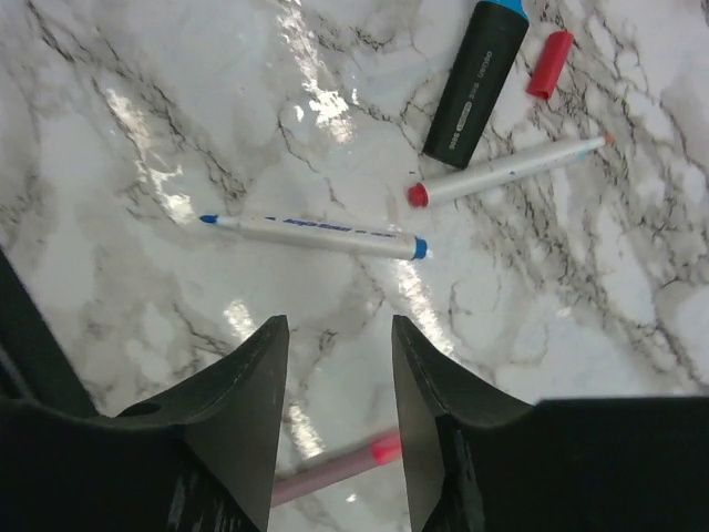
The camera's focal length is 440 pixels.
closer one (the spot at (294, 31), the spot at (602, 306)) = The spot at (294, 31)
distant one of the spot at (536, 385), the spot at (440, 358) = The spot at (536, 385)
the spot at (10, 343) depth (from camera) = 21.5 centimeters
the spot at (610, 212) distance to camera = 23.7 centimeters
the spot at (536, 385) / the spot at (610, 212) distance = 10.5 centimeters
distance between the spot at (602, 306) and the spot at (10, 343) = 31.5 centimeters
